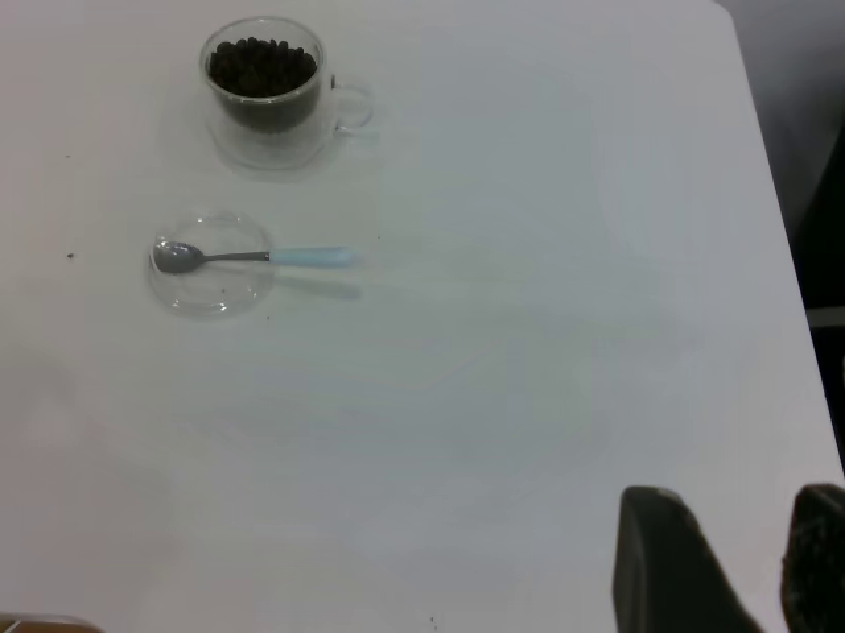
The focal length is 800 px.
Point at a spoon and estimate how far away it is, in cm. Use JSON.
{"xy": [174, 257], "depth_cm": 55.6}
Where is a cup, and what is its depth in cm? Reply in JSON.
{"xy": [266, 132], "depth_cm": 58.5}
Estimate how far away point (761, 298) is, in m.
0.563
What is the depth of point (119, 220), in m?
0.580
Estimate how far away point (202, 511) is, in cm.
47.2
